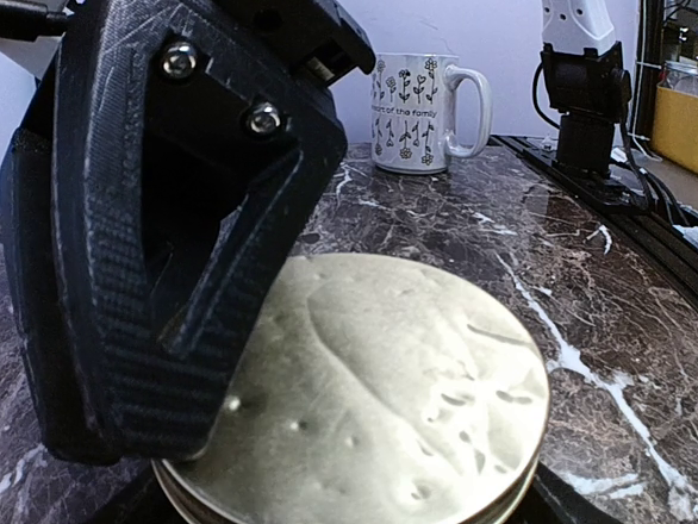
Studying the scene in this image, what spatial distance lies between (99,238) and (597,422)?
0.555ft

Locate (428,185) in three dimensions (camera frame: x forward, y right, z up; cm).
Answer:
(37.0, 7.3, 7.1)

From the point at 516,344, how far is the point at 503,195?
0.297 meters

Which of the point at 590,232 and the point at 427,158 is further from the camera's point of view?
the point at 427,158

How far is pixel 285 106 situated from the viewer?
0.079m

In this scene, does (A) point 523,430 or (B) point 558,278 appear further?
(B) point 558,278

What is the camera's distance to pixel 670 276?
8.77 inches

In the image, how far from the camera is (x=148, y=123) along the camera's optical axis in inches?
2.58

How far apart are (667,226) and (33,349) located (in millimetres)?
423

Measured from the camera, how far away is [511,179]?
393 mm

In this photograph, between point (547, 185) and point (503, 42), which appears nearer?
point (547, 185)

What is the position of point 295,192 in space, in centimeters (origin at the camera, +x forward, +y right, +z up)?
(8.1, -1.1, 1.4)

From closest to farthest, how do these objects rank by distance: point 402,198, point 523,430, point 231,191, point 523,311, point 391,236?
point 523,430
point 231,191
point 523,311
point 391,236
point 402,198

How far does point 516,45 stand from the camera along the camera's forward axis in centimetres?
53.1

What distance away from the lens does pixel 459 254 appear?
25.2cm

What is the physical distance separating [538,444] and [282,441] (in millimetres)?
44

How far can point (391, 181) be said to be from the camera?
37.9 centimetres

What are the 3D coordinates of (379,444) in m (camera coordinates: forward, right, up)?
(0.062, 0.005, -0.030)

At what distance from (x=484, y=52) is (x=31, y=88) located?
73.3 centimetres

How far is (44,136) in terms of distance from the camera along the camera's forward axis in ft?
0.230

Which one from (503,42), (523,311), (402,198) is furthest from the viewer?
(503,42)

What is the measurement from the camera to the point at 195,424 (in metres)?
0.055

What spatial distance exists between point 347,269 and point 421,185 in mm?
285
